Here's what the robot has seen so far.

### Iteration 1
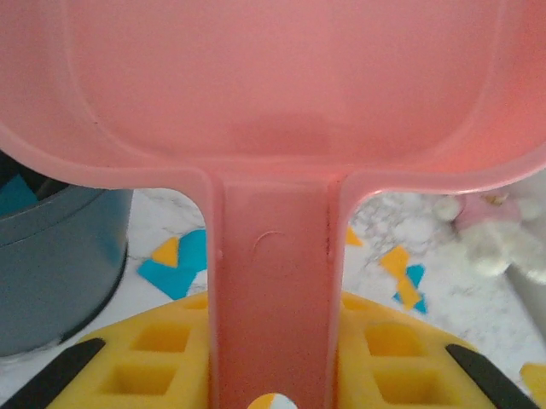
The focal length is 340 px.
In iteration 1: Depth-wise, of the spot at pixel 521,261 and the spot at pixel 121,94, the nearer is the spot at pixel 121,94.

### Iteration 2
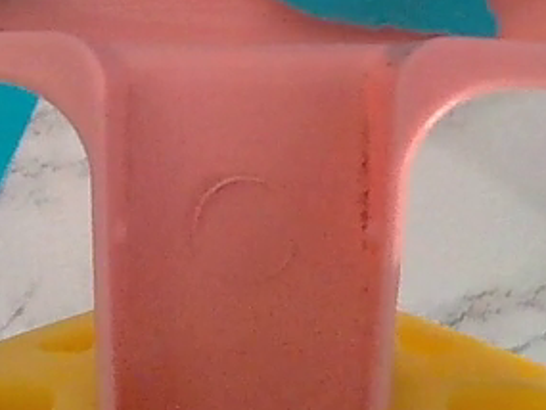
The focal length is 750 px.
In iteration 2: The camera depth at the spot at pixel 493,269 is 31.5 cm.
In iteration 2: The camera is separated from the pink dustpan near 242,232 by 5.8 cm.
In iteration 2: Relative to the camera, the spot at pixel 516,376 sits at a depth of 7.0 cm.
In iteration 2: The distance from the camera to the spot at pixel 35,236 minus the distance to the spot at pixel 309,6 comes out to 18.8 cm.
